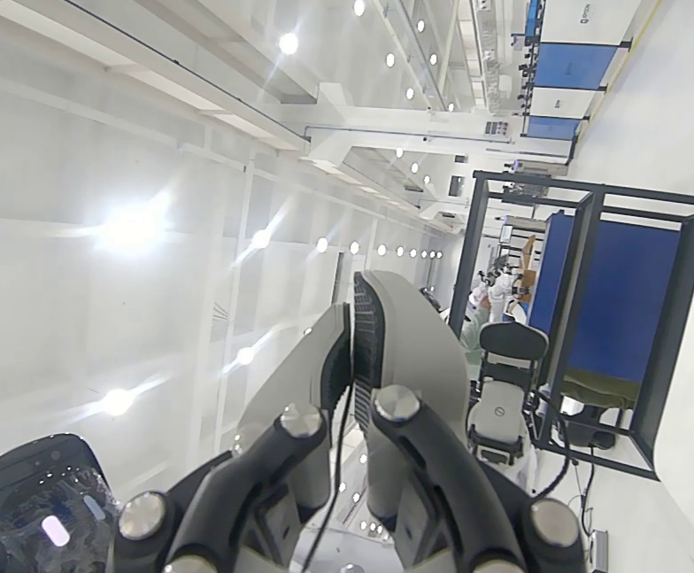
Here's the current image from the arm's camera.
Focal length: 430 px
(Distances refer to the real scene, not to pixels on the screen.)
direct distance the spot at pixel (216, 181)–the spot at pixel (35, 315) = 6.7ft
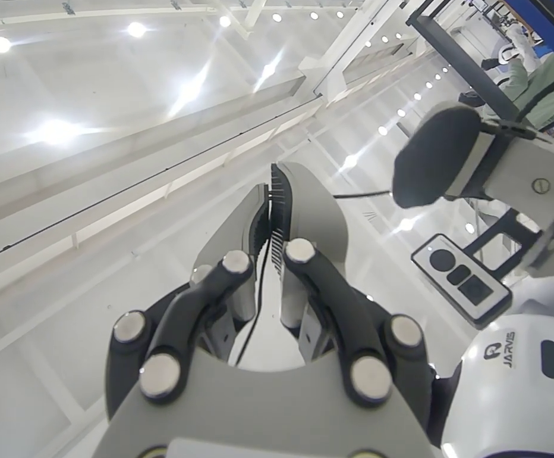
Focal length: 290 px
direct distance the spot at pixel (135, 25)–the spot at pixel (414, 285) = 18.9ft
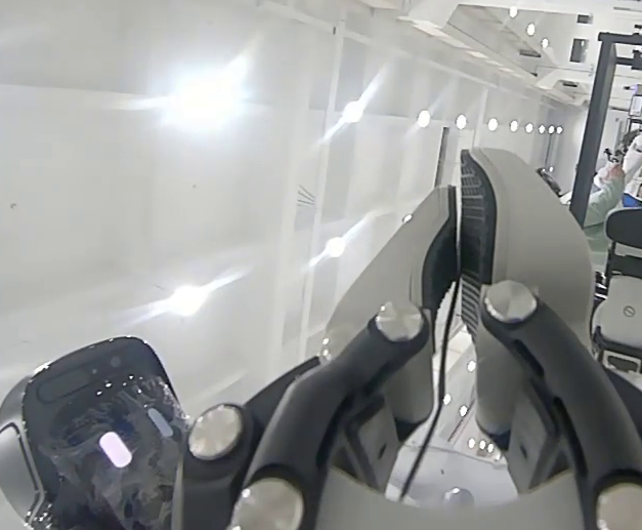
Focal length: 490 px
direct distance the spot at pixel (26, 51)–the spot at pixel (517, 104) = 18.8ft
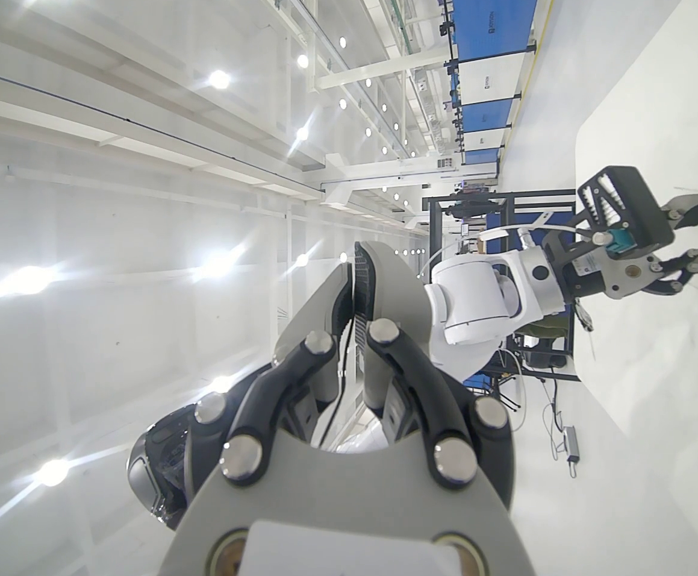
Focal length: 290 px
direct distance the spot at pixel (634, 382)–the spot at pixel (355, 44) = 20.5ft
